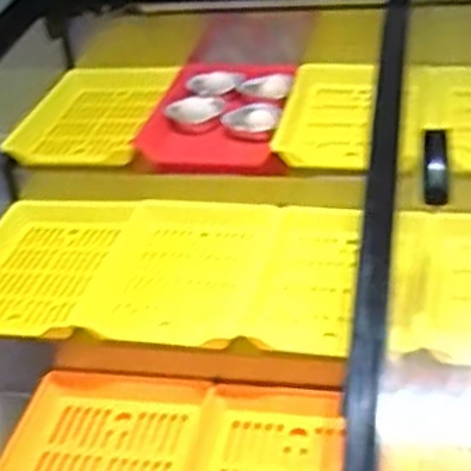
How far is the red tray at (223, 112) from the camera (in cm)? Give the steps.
Edges: (133, 145), (295, 67)
True span ~ 25.0 cm
Span in pixels = sqrt((295 - 133)**2 + (145 - 67)**2) = 180 px
Focal length ~ 880 px
Depth = focal length * true span / span in pixels = 880 * 25.0 / 180 = 122.2 cm
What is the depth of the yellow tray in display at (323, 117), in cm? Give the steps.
Edges: (322, 63), (322, 169)
True span ~ 14.9 cm
Span in pixels = 169 - 63 = 106 px
Depth = focal length * true span / span in pixels = 880 * 14.9 / 106 = 123.7 cm
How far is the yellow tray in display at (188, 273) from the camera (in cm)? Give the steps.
Edges: (74, 325), (278, 208)
True span ~ 30.4 cm
Span in pixels = sqrt((278 - 74)**2 + (325 - 208)**2) = 235 px
Depth = focal length * true span / span in pixels = 880 * 30.4 / 235 = 113.8 cm
